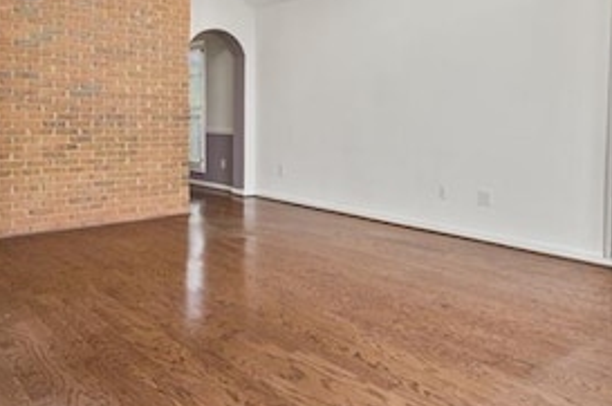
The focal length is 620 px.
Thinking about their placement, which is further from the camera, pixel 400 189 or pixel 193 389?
pixel 400 189

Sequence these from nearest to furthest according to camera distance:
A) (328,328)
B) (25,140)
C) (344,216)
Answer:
(328,328)
(25,140)
(344,216)

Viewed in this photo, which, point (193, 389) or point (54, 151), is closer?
point (193, 389)

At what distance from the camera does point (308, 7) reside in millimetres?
7140

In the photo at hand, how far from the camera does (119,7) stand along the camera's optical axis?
6.04 metres

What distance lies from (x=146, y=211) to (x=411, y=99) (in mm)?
2909

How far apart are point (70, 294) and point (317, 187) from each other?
374 cm

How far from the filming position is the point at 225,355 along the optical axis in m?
3.08

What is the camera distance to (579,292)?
398cm

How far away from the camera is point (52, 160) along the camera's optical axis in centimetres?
586

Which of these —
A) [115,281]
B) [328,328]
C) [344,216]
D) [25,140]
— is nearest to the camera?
[328,328]

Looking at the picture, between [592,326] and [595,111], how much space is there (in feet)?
6.17

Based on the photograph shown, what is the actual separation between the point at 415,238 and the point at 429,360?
2.72 m

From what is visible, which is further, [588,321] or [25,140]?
[25,140]

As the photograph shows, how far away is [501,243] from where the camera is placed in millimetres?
5308

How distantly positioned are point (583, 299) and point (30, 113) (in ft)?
15.6

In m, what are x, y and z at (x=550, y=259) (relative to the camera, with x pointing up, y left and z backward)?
(-0.42, -1.92, -4.84)

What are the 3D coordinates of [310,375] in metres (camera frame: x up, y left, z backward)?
(-0.73, -0.03, -2.85)

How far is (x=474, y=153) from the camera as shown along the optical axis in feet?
17.9

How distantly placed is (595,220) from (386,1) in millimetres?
3006

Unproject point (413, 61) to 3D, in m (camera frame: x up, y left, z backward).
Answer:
(1.40, -1.07, -5.94)

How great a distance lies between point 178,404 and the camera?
2.60m

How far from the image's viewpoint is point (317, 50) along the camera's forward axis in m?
7.09
